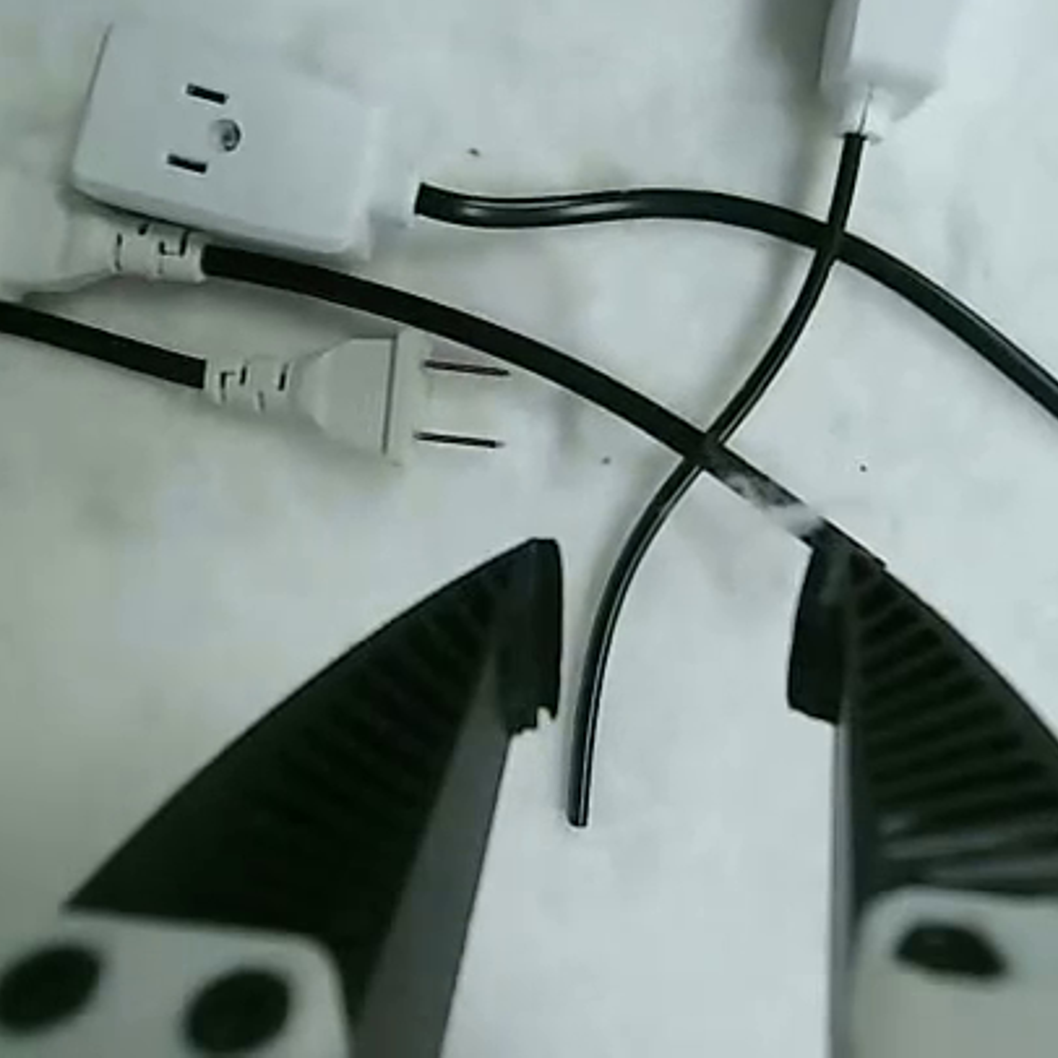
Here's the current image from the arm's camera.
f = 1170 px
Which side should I shove the white plug at (363, 392) from, right or left, so it slides out of the frame across the more distant side edge?
Answer: Left
Is a leftward sweep from the image centre the one that risks meeting the white plug at (363, 392)?
Answer: Yes
